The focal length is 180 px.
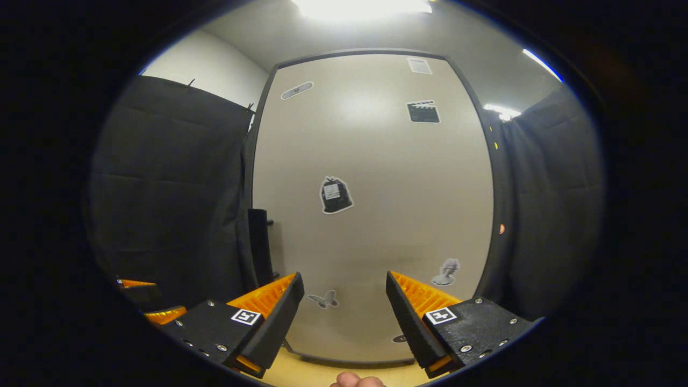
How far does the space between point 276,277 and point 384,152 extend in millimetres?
264

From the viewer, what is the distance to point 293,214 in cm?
23.5

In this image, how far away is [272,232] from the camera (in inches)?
9.49

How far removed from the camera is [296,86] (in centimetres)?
24.9

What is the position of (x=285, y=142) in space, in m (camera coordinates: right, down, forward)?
(-0.092, -0.097, 0.244)

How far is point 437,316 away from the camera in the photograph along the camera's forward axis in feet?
0.199

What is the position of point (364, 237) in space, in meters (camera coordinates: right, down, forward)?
(0.025, 0.057, 0.213)

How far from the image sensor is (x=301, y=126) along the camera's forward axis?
0.239m

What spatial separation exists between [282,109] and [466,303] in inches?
14.03

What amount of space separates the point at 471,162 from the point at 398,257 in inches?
6.88

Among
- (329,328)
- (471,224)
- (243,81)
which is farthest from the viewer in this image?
(243,81)

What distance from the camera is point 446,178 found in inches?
7.55

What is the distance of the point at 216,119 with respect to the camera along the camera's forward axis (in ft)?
2.859

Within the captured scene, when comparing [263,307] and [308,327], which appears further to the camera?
[308,327]

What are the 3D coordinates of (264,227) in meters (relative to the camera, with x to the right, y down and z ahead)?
(-0.105, 0.044, 0.205)

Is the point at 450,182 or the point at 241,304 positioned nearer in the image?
the point at 241,304

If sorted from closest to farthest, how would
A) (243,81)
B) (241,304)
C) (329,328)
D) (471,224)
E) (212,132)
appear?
(241,304) < (471,224) < (329,328) < (212,132) < (243,81)

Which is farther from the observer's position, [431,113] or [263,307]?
[431,113]

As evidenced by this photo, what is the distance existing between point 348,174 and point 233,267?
919 millimetres

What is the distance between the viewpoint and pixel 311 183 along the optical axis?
23.1cm

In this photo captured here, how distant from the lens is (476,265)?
175 millimetres

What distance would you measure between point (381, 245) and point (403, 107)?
0.218 meters

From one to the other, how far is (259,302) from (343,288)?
15.6 cm
